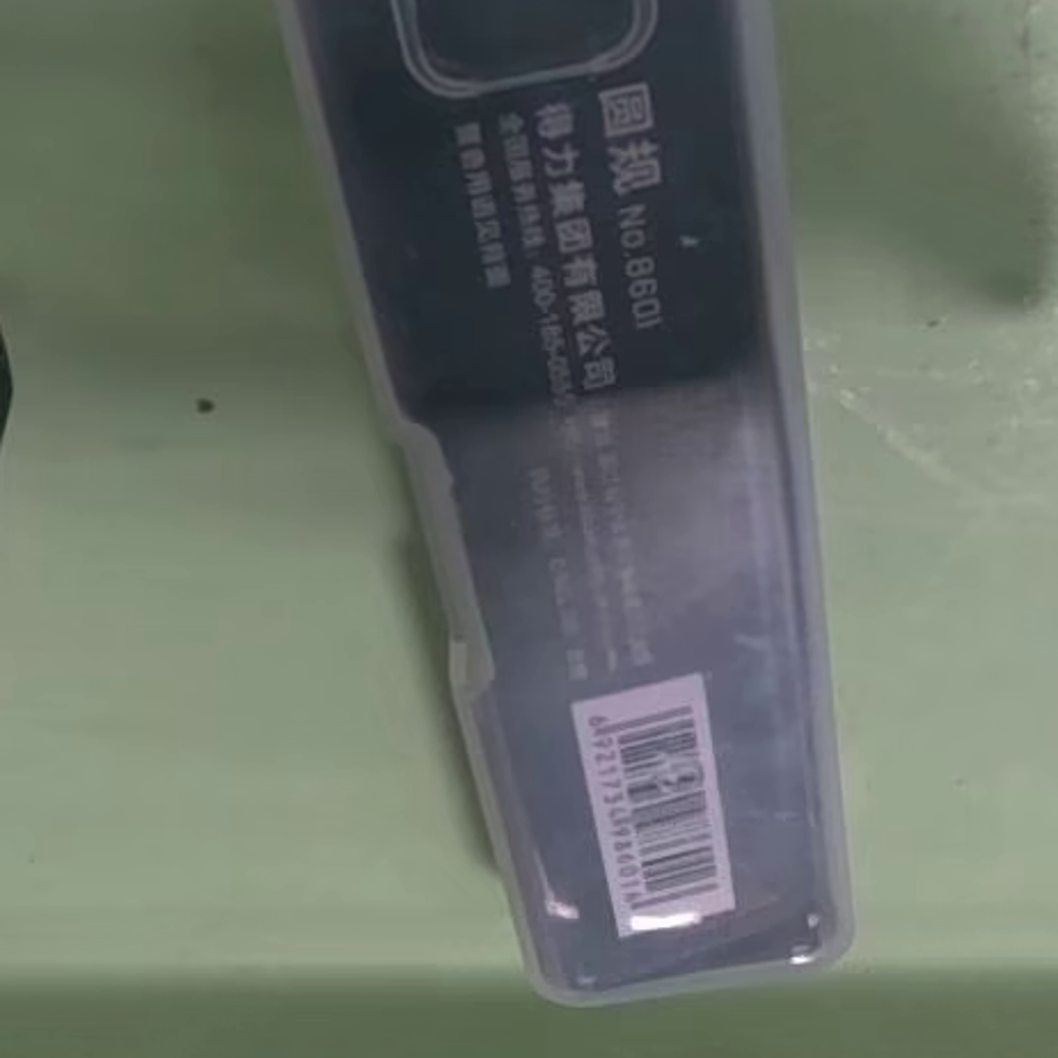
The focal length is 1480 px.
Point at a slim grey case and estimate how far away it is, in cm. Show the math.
Location: (587, 454)
Opposite edges: (356, 305), (788, 253)
Apparent span = √((788 − 356)² + (305 − 253)²) = 435 px
True span ≈ 3.5 cm
Distance = focal length × true span ÷ apparent span = 1480 × 3.5 ÷ 435 = 11.9 cm
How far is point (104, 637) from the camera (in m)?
0.153
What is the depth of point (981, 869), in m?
0.175
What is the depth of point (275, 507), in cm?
14.6
